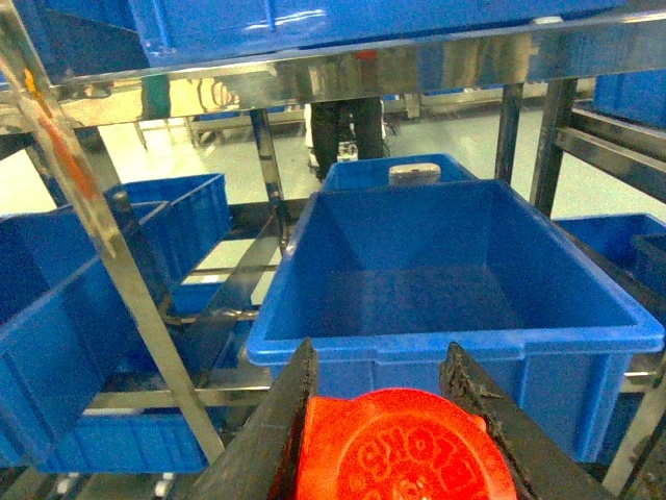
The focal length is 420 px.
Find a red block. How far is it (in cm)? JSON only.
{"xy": [407, 449], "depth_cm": 6.7}
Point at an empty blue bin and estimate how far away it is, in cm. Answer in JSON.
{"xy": [583, 385], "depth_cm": 36.2}
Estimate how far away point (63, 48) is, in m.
0.370
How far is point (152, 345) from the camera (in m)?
0.539
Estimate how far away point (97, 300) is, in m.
0.598
